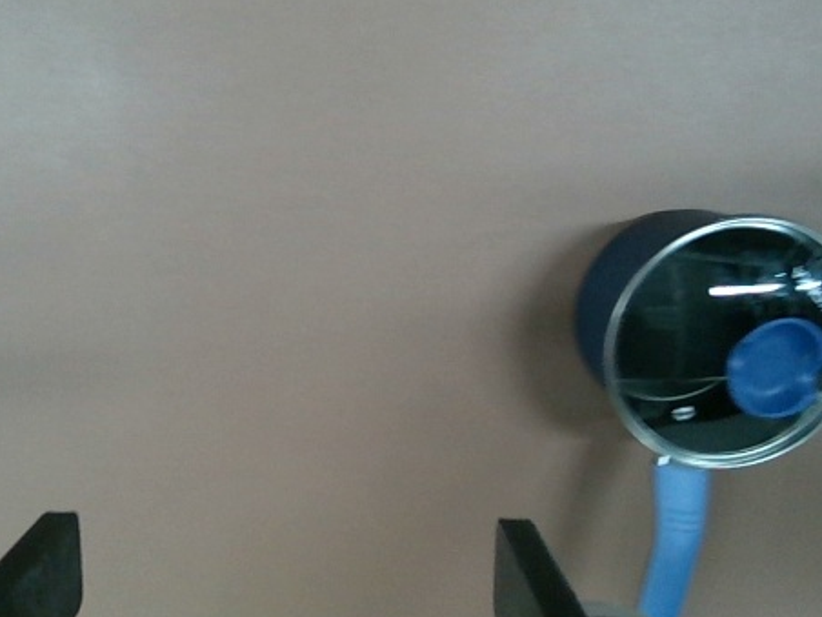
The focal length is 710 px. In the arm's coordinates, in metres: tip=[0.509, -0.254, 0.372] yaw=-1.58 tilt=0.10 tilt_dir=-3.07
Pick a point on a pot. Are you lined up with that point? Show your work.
Pot: at (653, 304)
Spot straight below the gripper: (315, 279)
Offset right in the picture: about 0.246 m
Offset up in the picture: about -0.018 m
Picture right, in the arm's axes = (cos(yaw), sin(yaw)) = (cos(-1.58), sin(-1.58)) = (-0.009, -1.000)
Picture up, in the arm's axes = (-sin(yaw), cos(yaw)) = (1.000, -0.009)
Move = offset right * picture right + offset up * picture up = 0.246 * (-0.009, -1.000) + (-0.018) * (1.000, -0.009) = (-0.020, -0.246) m
Goal = tip + move = (0.509, -0.254) + (-0.020, -0.246) = (0.489, -0.500) m
Length of the move = sqrt((-0.020)^2 + (-0.246)^2) = 0.247 m
Lined up (within 0.02 m)? 0.247 >= 0.02, so no
